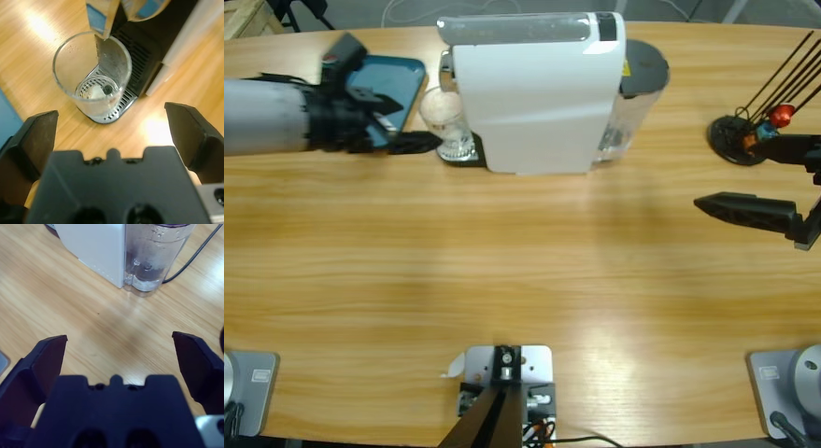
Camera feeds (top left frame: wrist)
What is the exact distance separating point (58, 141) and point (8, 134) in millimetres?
79

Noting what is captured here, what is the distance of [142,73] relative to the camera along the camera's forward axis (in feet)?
0.545

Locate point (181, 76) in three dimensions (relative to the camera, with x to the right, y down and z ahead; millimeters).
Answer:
(124, -63, 255)

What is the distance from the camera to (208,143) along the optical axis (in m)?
0.073

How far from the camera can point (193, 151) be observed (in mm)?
81

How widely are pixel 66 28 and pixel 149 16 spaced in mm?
234

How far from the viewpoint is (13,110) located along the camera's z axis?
8.69 inches

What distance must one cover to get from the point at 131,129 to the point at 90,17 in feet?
0.539

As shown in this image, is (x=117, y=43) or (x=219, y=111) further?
(x=219, y=111)

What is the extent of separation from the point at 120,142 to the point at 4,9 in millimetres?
352

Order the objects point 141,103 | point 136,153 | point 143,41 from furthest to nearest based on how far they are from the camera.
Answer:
point 141,103 > point 136,153 > point 143,41

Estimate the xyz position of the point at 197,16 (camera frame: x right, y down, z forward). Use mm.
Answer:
(51, -57, 86)

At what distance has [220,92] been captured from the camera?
250 millimetres

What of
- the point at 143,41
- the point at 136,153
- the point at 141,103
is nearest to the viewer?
the point at 143,41

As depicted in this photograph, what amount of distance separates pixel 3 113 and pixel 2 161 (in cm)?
20.4

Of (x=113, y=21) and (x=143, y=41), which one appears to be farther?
(x=143, y=41)

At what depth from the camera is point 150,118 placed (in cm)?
23.2

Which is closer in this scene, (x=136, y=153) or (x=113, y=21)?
(x=113, y=21)

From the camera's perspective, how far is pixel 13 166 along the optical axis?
0.228 feet

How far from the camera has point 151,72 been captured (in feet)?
0.507

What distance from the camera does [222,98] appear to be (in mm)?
246

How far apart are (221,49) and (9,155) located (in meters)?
0.364

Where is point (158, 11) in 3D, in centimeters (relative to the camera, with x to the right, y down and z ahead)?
(2.8, -6.1, 8.8)
